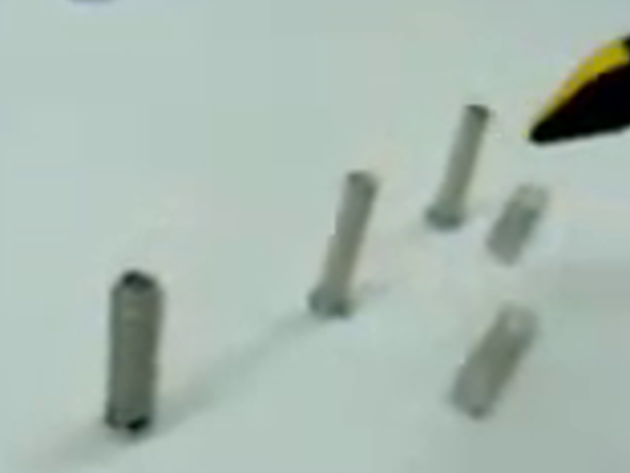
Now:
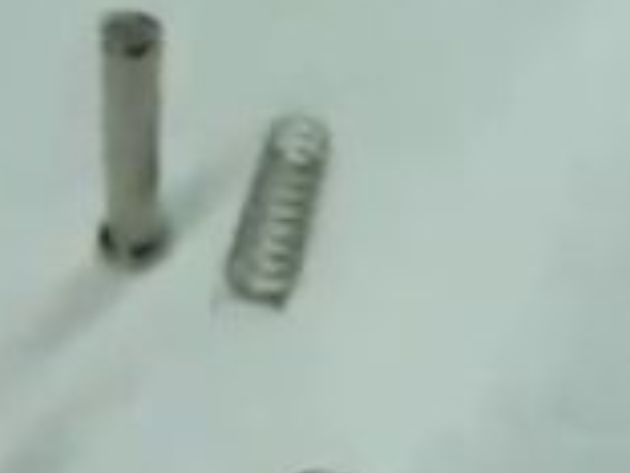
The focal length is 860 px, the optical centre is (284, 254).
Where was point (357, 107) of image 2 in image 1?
[567, 193]
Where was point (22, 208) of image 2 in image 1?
[391, 188]
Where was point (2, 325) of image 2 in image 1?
[379, 230]
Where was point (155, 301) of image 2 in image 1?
[452, 242]
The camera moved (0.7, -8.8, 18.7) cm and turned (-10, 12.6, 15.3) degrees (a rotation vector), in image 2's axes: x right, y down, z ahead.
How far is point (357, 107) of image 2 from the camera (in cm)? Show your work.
Match in image 1: (567, 193)
Lens distortion: too large to triangulate
Estimated depth ~ 24.2 cm
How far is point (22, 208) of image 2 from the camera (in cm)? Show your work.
Match in image 1: (391, 188)
Lens distortion: too large to triangulate
Estimated depth ~ 19.8 cm
